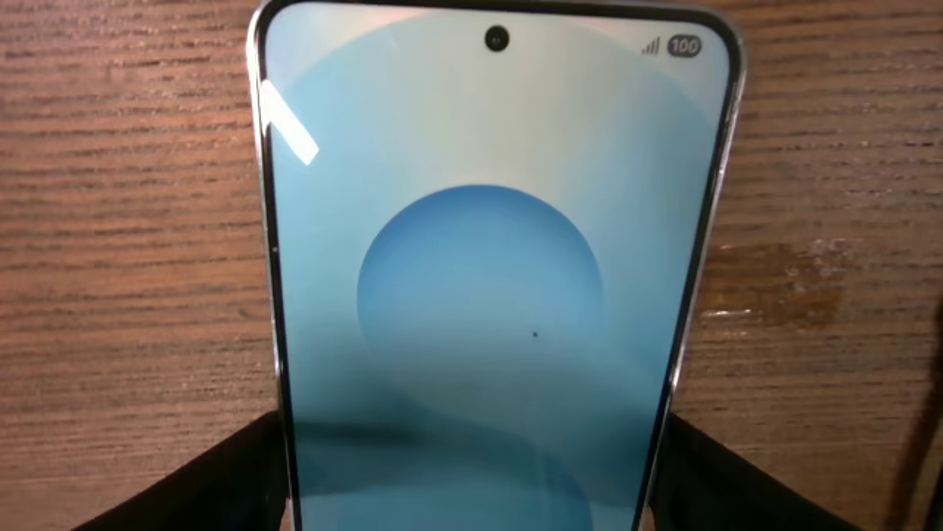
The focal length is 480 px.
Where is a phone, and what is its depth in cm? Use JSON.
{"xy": [492, 134], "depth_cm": 7.2}
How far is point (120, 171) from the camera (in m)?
0.080
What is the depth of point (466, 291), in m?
0.079
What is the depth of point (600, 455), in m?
0.090
